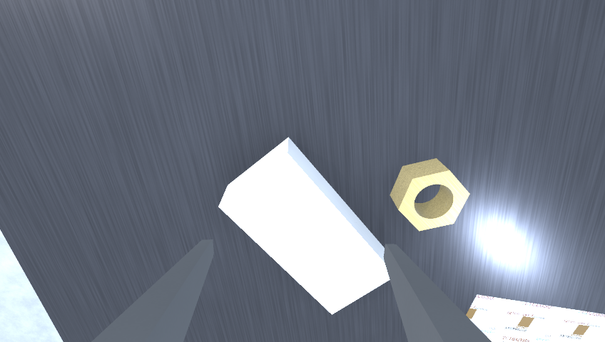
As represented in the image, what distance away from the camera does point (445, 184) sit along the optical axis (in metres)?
0.200

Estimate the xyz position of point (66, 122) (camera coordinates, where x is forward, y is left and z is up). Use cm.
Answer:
(20.1, 14.4, 2.9)

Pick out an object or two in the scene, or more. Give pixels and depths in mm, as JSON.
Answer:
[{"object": "block", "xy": [306, 227], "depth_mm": 200}, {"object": "nut", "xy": [434, 207], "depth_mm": 219}]

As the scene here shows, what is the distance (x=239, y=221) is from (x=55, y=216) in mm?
135

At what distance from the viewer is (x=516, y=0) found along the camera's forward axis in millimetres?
179

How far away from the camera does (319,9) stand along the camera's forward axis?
0.179 meters

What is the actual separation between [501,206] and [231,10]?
0.216 meters

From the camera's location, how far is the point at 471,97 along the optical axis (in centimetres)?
20.0

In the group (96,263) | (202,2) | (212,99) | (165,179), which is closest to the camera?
(202,2)

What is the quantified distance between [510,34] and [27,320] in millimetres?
1466

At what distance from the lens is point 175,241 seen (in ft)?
0.776

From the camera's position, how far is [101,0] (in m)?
0.175

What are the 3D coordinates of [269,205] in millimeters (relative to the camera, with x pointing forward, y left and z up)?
(193, 19, -20)

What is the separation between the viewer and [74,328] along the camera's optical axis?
0.879ft

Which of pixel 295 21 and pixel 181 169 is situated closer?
pixel 295 21

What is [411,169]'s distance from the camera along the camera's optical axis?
0.209 meters

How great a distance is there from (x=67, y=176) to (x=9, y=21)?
0.092 meters

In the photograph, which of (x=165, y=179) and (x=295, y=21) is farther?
(x=165, y=179)
